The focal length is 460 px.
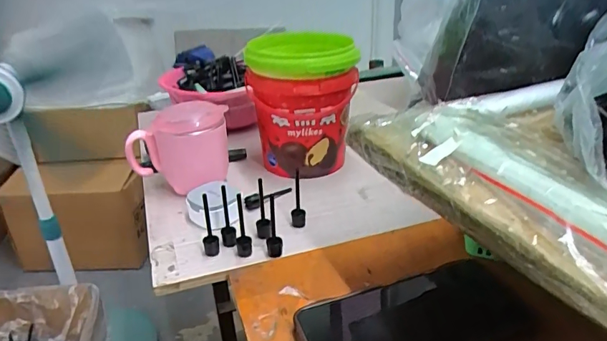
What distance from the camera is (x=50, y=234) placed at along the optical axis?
3.391 ft

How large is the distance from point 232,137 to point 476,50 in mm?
388

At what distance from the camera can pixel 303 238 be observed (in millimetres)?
457

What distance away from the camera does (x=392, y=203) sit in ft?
1.666

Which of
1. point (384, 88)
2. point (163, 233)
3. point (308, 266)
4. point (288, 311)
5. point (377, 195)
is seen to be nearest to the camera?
point (288, 311)

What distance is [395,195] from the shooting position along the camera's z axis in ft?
1.697

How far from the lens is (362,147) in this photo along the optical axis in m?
0.347

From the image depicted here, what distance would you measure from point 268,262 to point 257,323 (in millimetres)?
74

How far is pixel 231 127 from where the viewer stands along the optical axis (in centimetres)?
69.8

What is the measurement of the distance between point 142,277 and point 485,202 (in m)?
1.502

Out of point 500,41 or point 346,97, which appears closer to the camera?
point 500,41

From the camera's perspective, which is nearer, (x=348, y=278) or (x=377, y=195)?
(x=348, y=278)

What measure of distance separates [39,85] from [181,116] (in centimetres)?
143.1

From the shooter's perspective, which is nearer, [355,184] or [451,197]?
[451,197]

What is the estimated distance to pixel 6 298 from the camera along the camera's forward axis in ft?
2.585

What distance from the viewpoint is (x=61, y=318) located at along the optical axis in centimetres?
79.8

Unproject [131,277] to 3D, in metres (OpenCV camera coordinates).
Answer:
(-0.582, 0.362, 1.560)

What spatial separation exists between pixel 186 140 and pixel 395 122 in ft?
0.823

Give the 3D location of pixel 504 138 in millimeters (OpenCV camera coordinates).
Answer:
(124, -20, 285)

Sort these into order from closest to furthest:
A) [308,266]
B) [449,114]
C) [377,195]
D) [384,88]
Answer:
[449,114], [308,266], [377,195], [384,88]

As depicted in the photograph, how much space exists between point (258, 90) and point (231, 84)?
15.3cm

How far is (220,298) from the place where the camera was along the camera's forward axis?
1147 millimetres

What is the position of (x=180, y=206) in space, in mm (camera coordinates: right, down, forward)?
(-136, 40, 513)
